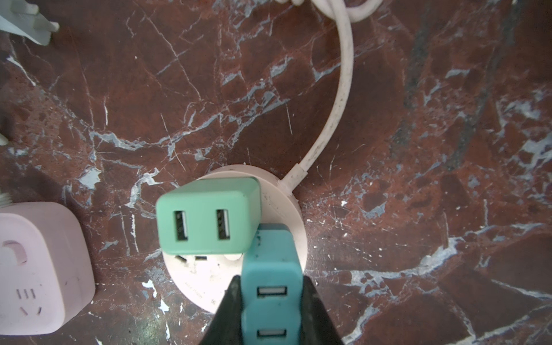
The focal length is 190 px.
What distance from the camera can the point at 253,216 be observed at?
0.292 ft

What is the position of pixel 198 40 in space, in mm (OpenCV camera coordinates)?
(-50, -89, 139)

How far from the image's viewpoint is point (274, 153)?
14.9 cm

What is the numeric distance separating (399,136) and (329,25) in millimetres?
88

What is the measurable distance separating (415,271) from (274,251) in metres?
0.143

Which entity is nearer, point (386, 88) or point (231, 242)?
point (231, 242)

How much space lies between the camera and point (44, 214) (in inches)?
5.90

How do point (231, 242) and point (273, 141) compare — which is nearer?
point (231, 242)

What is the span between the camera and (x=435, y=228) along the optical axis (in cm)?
15.0

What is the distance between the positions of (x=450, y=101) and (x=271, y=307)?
0.550 feet

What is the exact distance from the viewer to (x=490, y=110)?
134 mm

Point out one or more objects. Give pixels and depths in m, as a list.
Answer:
- green charger (205, 217): 0.081 m
- teal plug (268, 256): 0.082 m

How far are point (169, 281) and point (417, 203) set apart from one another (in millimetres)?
216

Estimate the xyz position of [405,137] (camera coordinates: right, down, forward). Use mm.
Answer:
(99, -25, 140)

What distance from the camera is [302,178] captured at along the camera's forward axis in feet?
0.445

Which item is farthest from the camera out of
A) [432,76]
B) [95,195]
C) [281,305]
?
[95,195]

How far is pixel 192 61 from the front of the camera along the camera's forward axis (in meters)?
0.142

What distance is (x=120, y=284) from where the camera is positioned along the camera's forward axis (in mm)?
179
